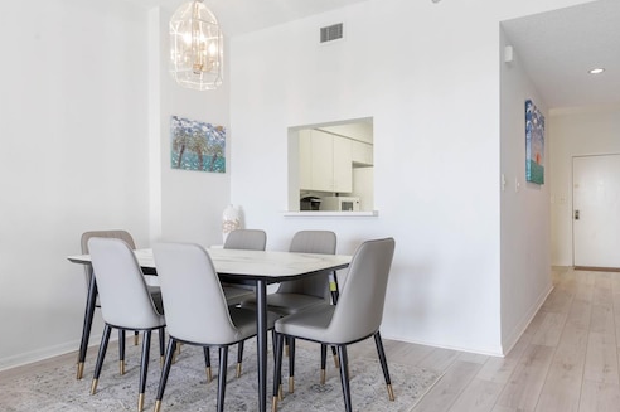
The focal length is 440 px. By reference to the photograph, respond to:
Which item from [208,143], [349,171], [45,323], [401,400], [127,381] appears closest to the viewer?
[401,400]

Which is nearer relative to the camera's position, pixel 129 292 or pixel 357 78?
pixel 129 292

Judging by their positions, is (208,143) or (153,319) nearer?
(153,319)

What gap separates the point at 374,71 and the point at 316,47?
0.66 m

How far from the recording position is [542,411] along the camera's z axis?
205cm

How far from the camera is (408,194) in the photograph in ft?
11.0

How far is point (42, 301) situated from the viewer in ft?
10.5

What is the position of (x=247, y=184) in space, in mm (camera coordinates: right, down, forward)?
(-608, -209, 4387)

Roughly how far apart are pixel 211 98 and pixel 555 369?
3.66 m

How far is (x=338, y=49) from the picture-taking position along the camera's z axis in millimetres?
3787

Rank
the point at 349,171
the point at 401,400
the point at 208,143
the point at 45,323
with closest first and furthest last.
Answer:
the point at 401,400, the point at 45,323, the point at 208,143, the point at 349,171

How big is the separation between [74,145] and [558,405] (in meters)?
3.61

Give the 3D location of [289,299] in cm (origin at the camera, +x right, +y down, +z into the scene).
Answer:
(-13, 59, 277)

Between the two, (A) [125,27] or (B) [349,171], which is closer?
(A) [125,27]

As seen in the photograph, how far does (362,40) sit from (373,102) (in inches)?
21.2

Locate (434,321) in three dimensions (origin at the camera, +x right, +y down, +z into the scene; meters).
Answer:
(0.94, 0.88, 3.22)

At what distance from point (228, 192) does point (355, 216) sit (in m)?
1.50

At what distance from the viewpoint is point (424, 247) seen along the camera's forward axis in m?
3.28

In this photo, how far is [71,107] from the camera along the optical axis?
342 centimetres

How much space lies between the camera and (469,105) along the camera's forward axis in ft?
10.1

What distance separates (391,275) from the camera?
11.3 ft

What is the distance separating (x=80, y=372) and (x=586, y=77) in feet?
16.0

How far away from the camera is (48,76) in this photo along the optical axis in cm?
329
